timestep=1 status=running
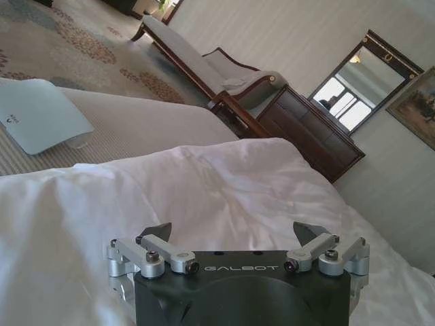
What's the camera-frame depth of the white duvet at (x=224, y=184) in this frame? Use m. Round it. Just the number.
0.66
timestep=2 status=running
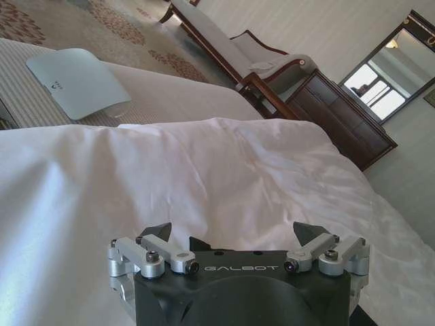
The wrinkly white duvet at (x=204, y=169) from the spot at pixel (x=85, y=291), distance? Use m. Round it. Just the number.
0.22
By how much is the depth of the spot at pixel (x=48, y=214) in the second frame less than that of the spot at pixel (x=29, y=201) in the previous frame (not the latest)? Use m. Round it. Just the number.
0.05
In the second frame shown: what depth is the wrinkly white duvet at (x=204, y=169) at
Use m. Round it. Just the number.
0.39
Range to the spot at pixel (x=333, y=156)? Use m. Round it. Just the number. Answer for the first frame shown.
2.85
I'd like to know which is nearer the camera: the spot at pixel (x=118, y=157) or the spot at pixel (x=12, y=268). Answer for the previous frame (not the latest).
spot at pixel (x=12, y=268)
